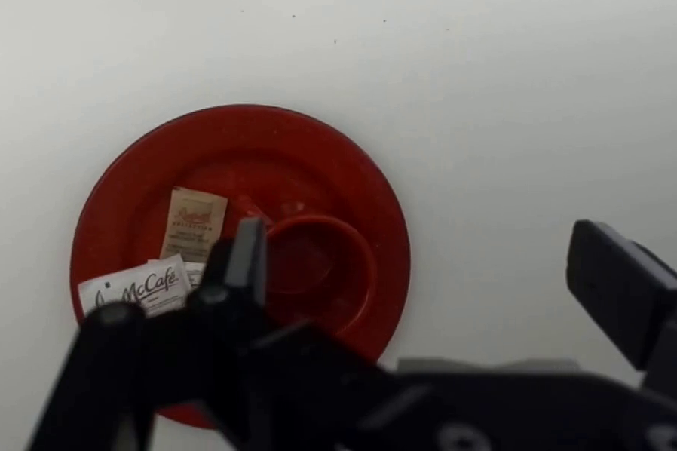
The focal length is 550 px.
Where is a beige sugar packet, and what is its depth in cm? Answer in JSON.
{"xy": [197, 208], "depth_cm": 42.7}
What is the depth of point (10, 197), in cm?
41.5
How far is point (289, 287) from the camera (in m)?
0.45
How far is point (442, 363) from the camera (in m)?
0.48
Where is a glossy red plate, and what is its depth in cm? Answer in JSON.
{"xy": [261, 154], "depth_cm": 42.2}
